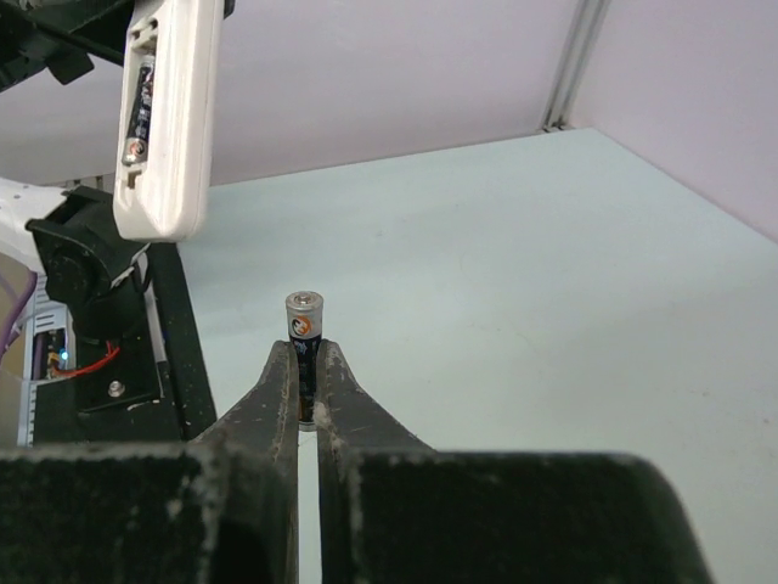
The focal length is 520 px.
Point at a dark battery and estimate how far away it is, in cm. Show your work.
Position in the image: (137, 134)
Endpoints: (133, 164), (147, 54)
Size in pixels = sqrt((147 - 133)^2 + (164 - 54)^2) = 111 px
Actual size: about 4.3 cm
Distance = focal length * actual size / size in pixels = 520 * 4.3 / 111 = 20.1 cm
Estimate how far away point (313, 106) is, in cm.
78.0
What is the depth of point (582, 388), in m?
0.476
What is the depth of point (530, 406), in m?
0.460
